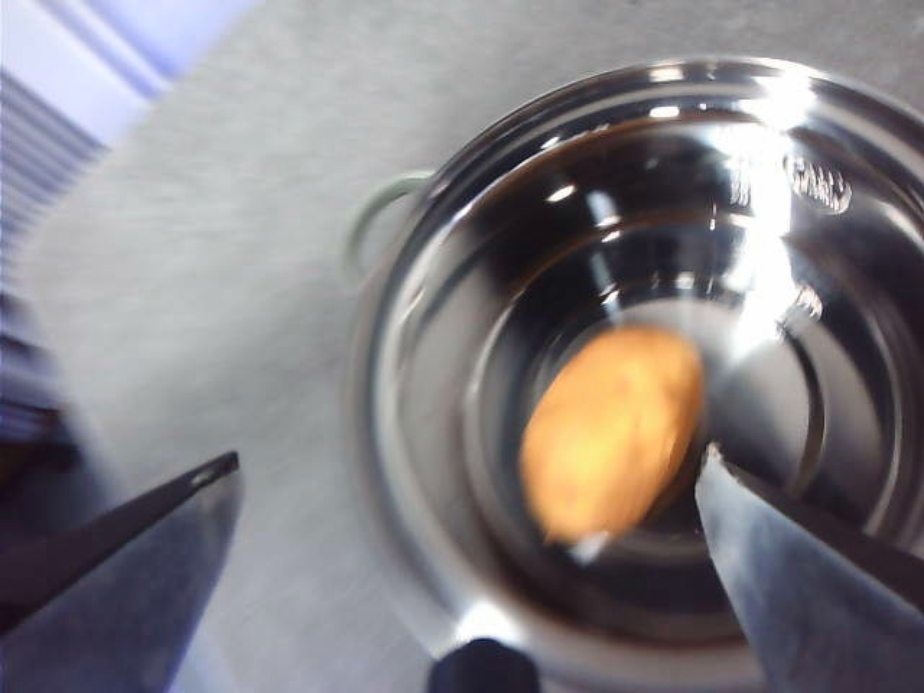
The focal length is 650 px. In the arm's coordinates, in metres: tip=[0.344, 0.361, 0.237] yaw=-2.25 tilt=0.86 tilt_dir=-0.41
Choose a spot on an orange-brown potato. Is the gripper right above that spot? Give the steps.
Orange-brown potato: pixel (614, 429)
Spot straight below the gripper: (598, 581)
Offset right in the picture ≈ 0.022 m
Offset up in the picture ≈ 0.045 m
Picture right, in the arm's axes = (cos(yaw), sin(yaw)) = (cos(-2.25), sin(-2.25)) = (-0.628, -0.778)
Picture up, in the arm's axes = (-sin(yaw), cos(yaw)) = (0.778, -0.628)
Move = offset right × picture right + offset up × picture up = 0.022 × (-0.628, -0.778) + 0.045 × (0.778, -0.628) = (0.021, -0.045) m
Target = tip + move = (0.344, 0.361) + (0.021, -0.045) = (0.365, 0.316) m
Length of the move = √(0.021² + (-0.045)²) = 0.050 m
Lined up (within 0.02 m)? 0.050 ≥ 0.02, so no
